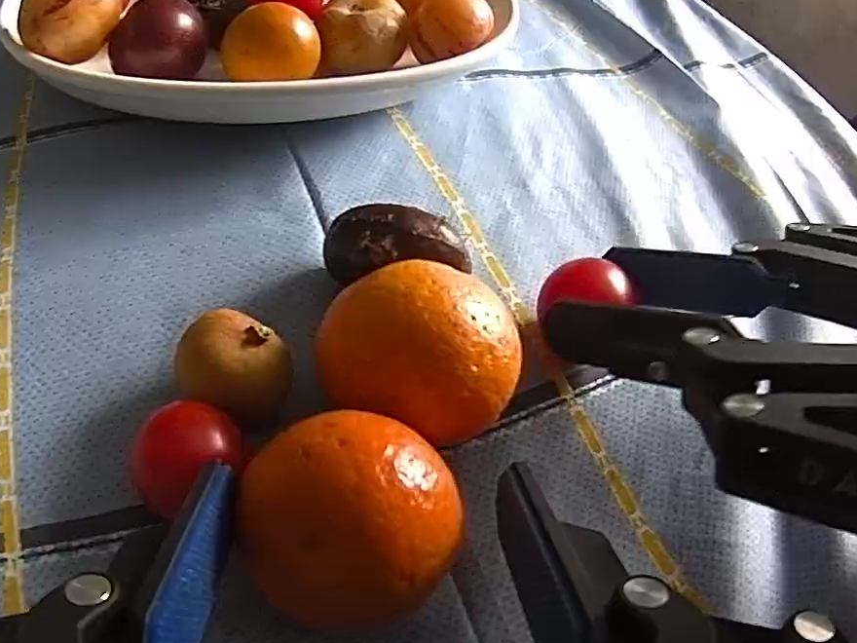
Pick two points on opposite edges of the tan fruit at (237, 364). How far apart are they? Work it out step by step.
Actual span ≈ 2.8 cm
Edge pixels: (179, 341), (290, 385)
Span in the image = √((290 - 179)² + (385 - 341)²) = 119 px
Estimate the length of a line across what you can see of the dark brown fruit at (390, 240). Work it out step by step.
Actual span ≈ 3.6 cm
Edge pixels: (323, 248), (457, 234)
Span in the image = √((457 - 323)² + (248 - 234)²) = 135 px
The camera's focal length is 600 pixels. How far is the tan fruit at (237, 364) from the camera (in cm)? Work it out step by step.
Distance from the camera = focal length · actual span / span in the image = 600 · 2.8 / 119 = 14.1 cm
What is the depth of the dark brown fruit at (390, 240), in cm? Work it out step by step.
Distance from the camera = focal length · actual span / span in the image = 600 · 3.6 / 135 = 16.0 cm
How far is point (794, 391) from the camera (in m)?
0.098
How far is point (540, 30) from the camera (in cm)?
32.7
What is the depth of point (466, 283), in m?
0.134
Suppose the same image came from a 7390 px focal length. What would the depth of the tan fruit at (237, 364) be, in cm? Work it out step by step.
Distance from the camera = focal length · actual span / span in the image = 7390 · 2.8 / 119 = 173.9 cm
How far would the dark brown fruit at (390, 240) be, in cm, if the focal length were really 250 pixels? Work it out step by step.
Distance from the camera = focal length · actual span / span in the image = 250 · 3.6 / 135 = 6.7 cm
